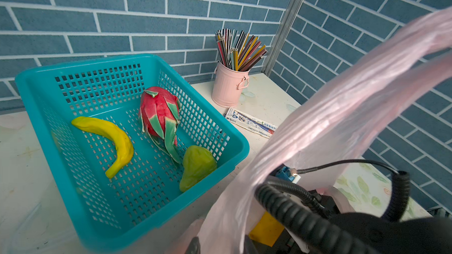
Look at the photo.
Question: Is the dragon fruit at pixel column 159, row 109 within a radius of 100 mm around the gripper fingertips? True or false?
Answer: false

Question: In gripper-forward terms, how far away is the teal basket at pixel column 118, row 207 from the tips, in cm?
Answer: 15.3 cm

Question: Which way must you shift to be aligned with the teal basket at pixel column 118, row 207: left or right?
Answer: left

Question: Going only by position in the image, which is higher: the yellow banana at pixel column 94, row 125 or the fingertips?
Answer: the yellow banana at pixel column 94, row 125

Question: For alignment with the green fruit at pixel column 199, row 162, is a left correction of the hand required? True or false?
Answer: true

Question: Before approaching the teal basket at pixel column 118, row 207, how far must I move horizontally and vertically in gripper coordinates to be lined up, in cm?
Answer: left 16.9 cm, down 12.8 cm

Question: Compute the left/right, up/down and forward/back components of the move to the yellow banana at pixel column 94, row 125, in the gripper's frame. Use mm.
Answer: left 248 mm, down 29 mm, forward 263 mm

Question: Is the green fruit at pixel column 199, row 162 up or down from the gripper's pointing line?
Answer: down

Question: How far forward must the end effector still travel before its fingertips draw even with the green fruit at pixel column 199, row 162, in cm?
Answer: 19.6 cm

